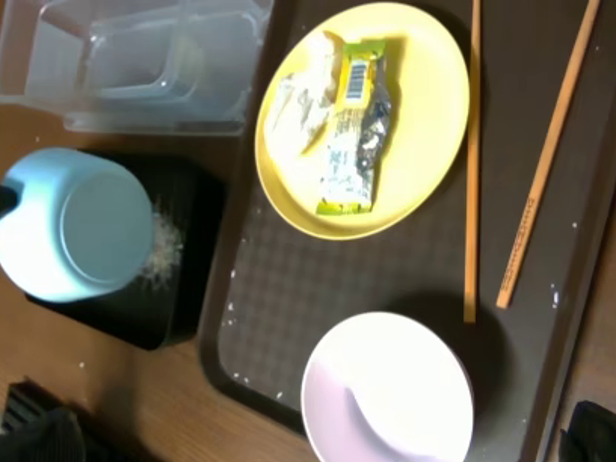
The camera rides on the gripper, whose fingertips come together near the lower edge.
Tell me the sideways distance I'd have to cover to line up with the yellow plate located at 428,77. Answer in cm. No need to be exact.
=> Close to 8 centimetres to the right.
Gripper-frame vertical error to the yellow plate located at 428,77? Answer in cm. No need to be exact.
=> The TCP, moving up or down in the gripper frame to center on the yellow plate located at 428,77, needs to go 5 centimetres up.
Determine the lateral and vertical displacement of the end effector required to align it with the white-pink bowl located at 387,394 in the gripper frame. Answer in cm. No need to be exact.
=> You'd move 5 centimetres to the right and 16 centimetres down.
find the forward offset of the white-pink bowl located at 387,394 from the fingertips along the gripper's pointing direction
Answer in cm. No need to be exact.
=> Still 21 centimetres.
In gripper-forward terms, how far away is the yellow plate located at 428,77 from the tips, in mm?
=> 309 millimetres in the pointing direction.
